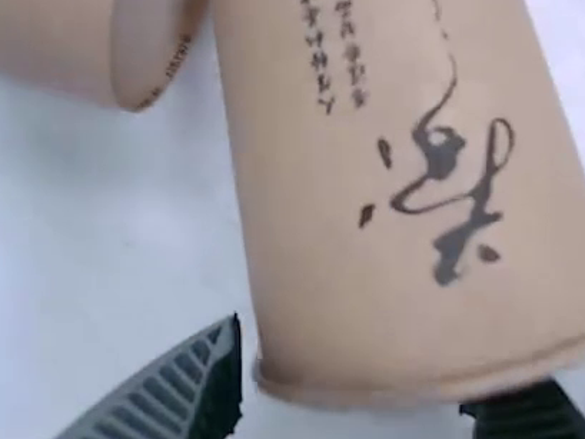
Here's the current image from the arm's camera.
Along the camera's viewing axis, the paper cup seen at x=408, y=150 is 101 millimetres out.
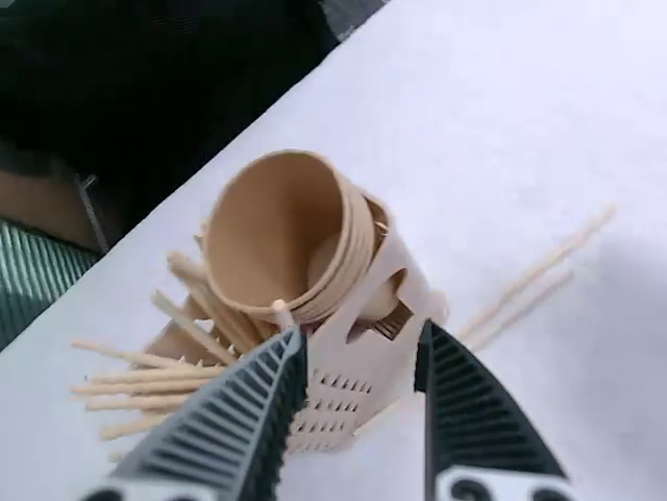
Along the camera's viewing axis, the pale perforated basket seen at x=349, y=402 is 297 millimetres out.
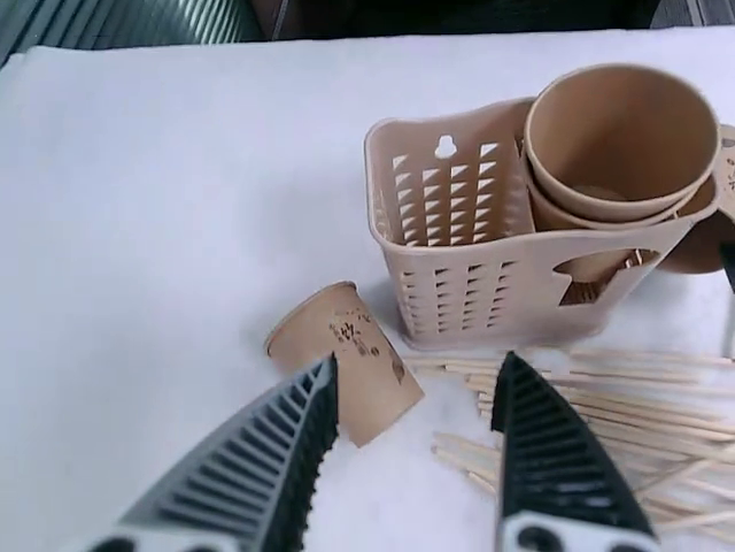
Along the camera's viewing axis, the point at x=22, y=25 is 579 millimetres out.
